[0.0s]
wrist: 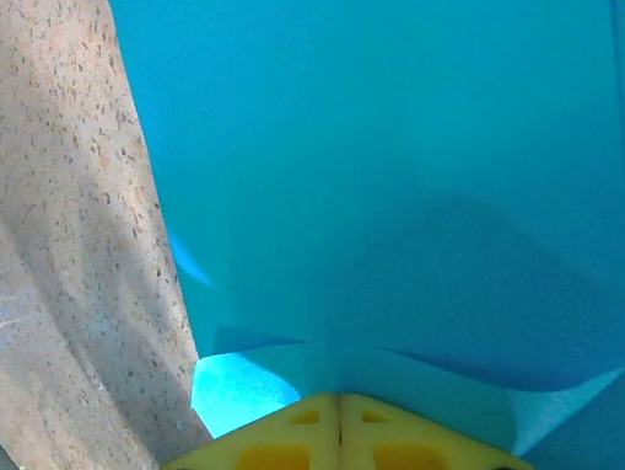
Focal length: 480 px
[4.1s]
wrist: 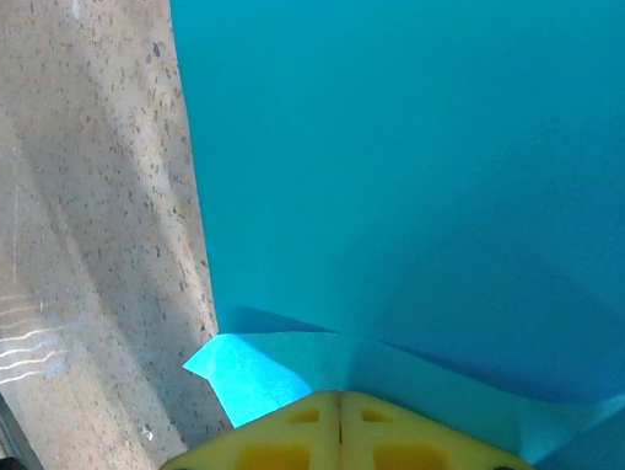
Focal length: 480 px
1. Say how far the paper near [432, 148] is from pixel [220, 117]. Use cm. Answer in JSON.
{"result_cm": 6.0}
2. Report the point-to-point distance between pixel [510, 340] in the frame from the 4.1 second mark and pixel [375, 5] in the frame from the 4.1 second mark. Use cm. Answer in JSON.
{"result_cm": 5.5}
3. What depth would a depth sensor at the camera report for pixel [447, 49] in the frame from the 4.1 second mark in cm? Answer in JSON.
{"result_cm": 6.7}
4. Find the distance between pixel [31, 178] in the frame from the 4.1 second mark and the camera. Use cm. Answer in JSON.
{"result_cm": 27.4}
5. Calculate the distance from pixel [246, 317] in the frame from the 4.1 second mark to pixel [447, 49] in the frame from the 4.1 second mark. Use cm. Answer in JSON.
{"result_cm": 7.6}
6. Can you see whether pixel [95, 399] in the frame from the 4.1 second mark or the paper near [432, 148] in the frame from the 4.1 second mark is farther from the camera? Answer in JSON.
{"result": "pixel [95, 399] in the frame from the 4.1 second mark"}
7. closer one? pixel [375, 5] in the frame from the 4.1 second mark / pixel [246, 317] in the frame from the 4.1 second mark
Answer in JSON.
{"result": "pixel [375, 5] in the frame from the 4.1 second mark"}
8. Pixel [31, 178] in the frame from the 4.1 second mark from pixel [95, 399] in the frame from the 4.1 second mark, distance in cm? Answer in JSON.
{"result_cm": 12.8}
